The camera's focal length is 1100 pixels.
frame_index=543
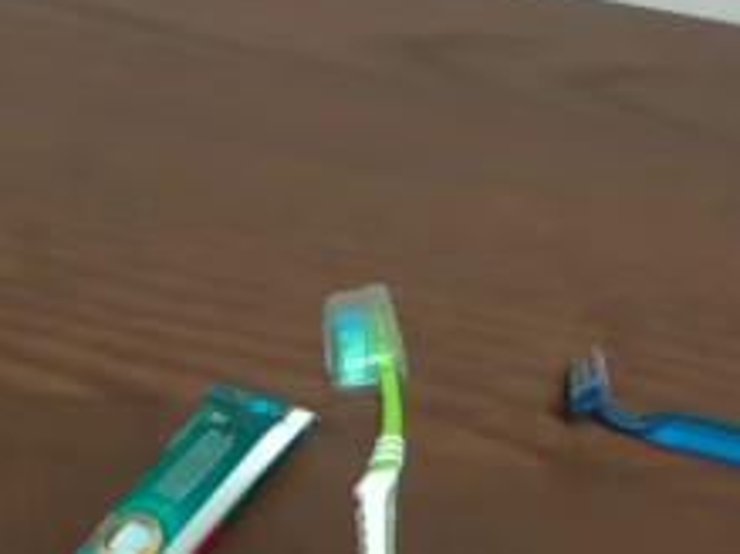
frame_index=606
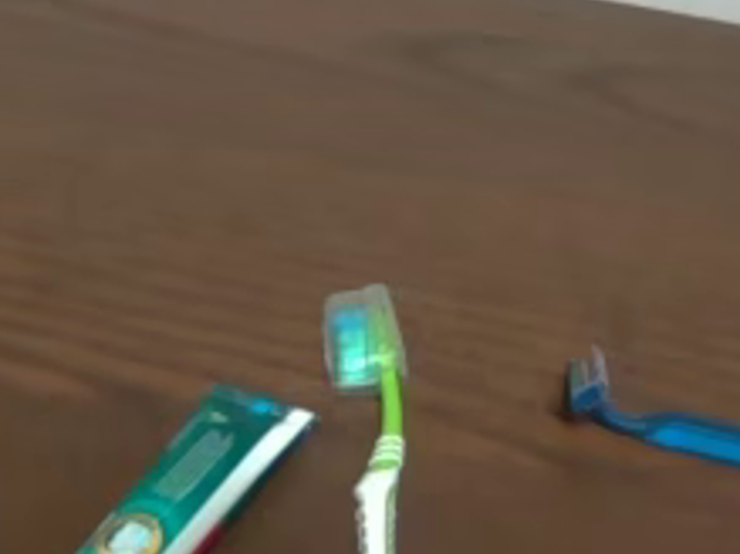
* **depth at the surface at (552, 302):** 38.6 cm.
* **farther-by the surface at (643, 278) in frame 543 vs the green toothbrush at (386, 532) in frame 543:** 10.7 cm.
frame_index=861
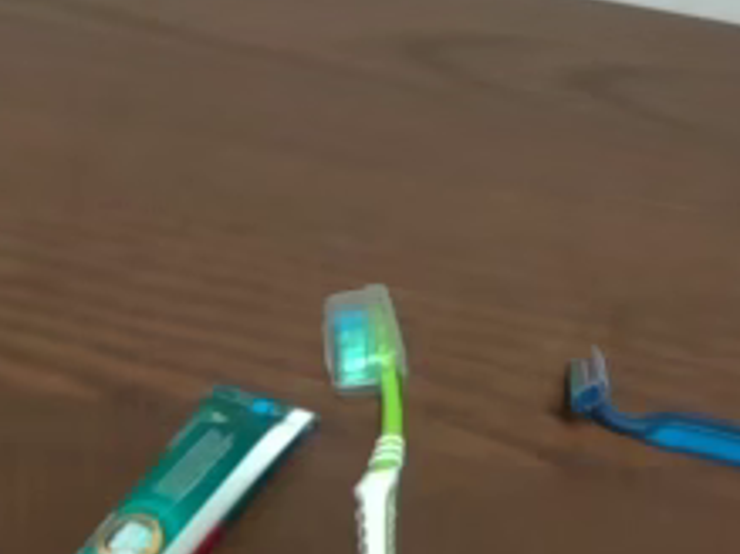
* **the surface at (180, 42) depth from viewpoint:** 50.4 cm.
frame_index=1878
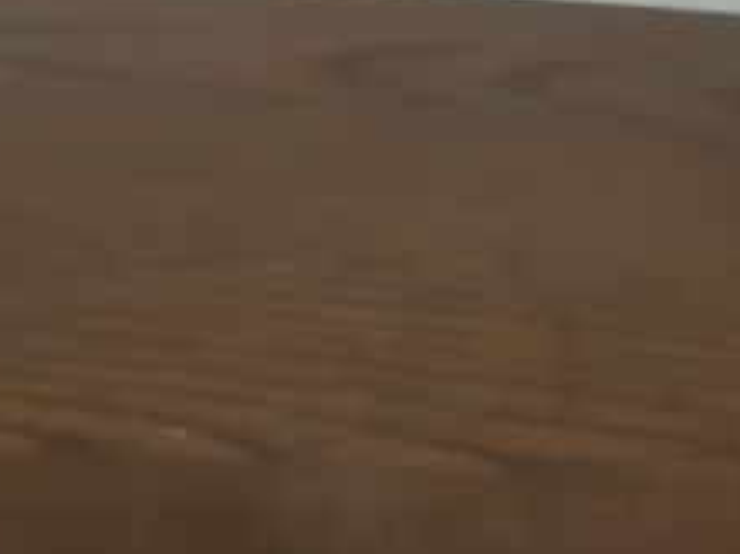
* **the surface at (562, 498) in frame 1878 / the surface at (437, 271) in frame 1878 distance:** 10.8 cm.
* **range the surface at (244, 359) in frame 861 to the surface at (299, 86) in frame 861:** 17.4 cm.
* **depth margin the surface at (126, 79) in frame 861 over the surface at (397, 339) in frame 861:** 13.0 cm.
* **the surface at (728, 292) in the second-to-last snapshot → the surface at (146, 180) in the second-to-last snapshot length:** 22.1 cm.
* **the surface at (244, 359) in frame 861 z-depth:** 35.1 cm.
